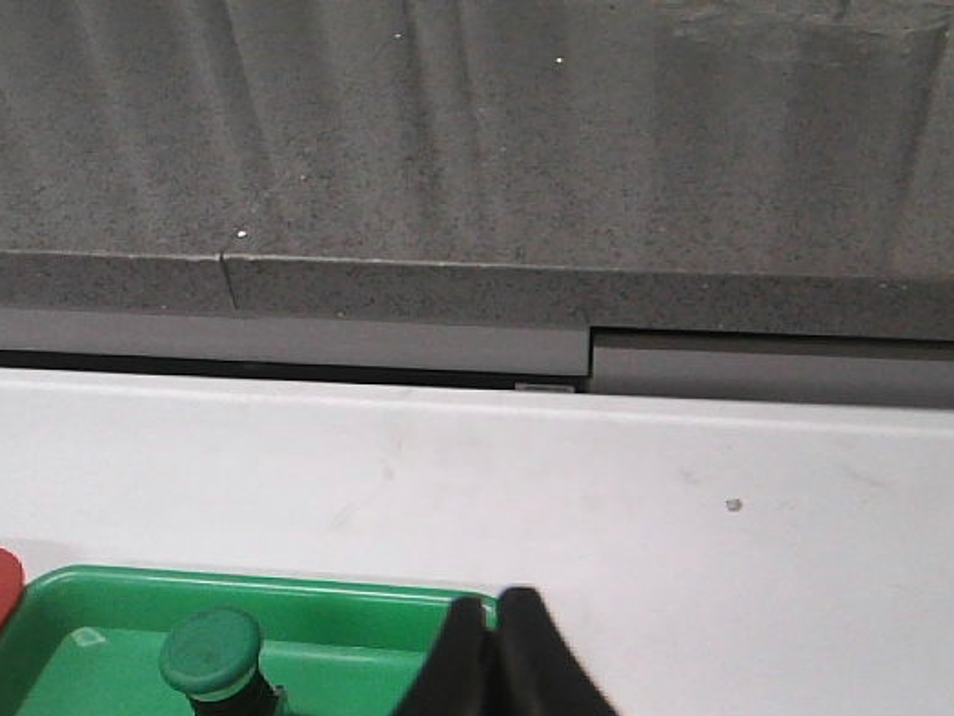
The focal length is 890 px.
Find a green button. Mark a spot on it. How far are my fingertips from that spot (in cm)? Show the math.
Where the fingertips would meet: pixel (508, 662), depth: about 11.7 cm
Green button: pixel (210, 651), depth: about 34.5 cm
Ahead = object depth - fingertip depth = 34.5 - 11.7 = 22.8 cm
Right of the fingertips: about -10.8 cm
Down from the fingertips: about 5.8 cm
Straight-line distance = sqrt(ahead^2 + right^2 + down^2) = sqrt(22.8^2 + (-10.8)^2 + 5.8^2) = 25.9 cm
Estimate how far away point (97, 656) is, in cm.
44.2
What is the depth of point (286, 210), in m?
0.59
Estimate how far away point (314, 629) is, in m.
0.44
